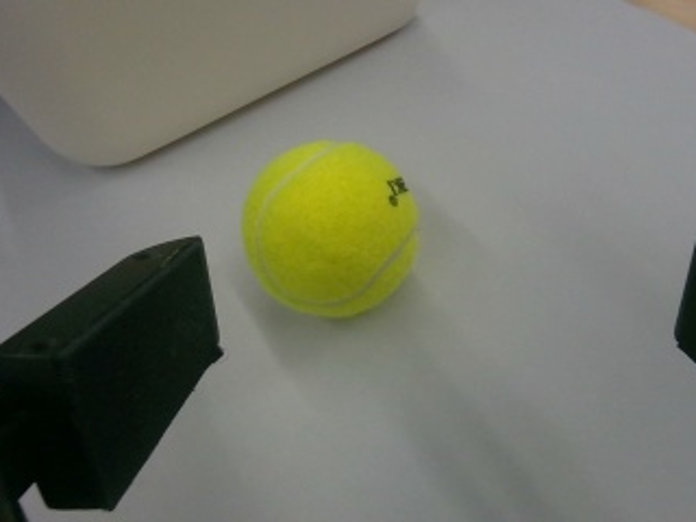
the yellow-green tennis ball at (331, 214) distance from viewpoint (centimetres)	15.4
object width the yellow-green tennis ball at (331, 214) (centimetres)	6.2
